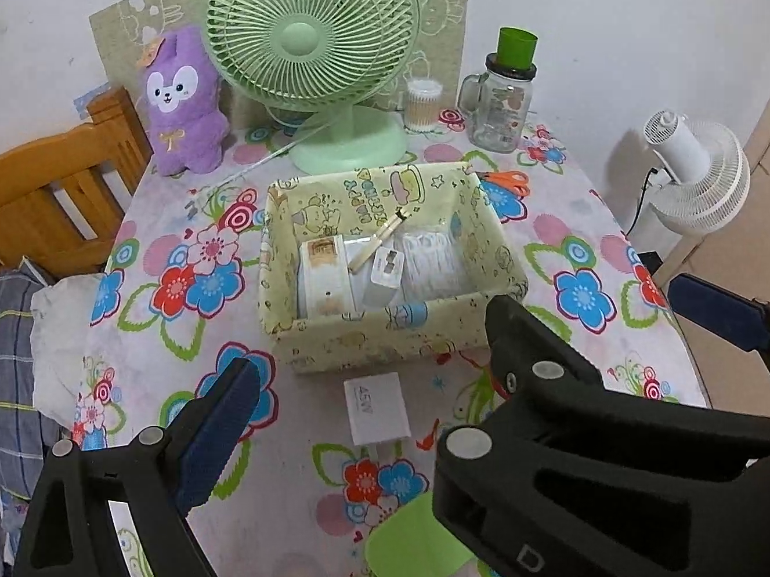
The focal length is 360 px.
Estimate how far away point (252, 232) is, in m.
0.40
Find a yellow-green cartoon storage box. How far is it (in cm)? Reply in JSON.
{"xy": [390, 348], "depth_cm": 27.6}
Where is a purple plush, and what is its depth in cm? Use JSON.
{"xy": [181, 101], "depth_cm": 39.1}
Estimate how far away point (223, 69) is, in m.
0.31
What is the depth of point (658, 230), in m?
1.10
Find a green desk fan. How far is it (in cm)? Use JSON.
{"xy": [312, 43], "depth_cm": 27.2}
